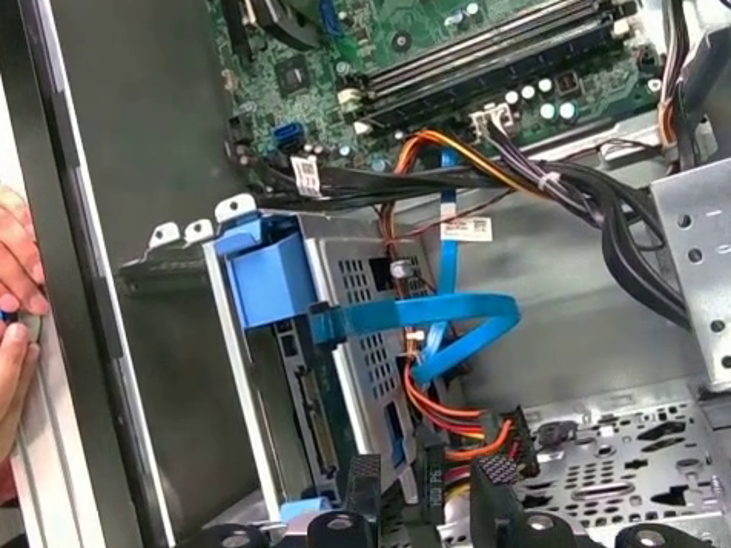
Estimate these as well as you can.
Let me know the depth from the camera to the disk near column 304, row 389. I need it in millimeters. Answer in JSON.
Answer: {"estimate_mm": 223}
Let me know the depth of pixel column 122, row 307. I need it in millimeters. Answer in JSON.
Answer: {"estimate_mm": 239}
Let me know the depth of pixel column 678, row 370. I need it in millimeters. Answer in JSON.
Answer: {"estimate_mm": 314}
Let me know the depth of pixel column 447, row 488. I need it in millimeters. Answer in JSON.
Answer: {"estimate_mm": 182}
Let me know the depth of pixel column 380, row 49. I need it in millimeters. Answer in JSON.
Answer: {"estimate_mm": 351}
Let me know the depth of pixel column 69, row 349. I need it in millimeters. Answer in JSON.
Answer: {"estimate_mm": 238}
